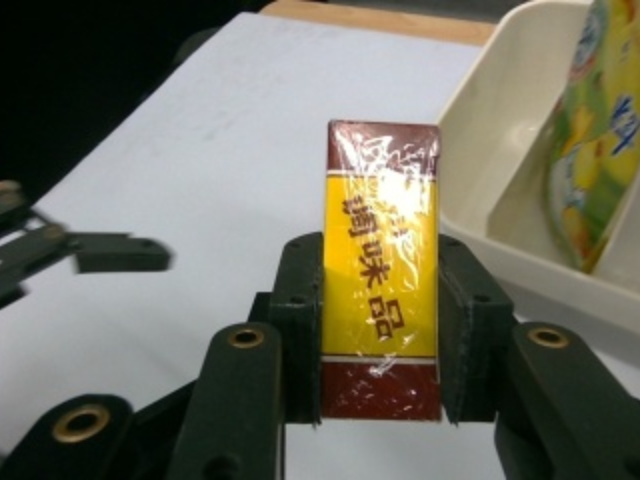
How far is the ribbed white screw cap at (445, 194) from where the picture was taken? No ribbed white screw cap in view, so I can't say.
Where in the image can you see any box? (383, 309)
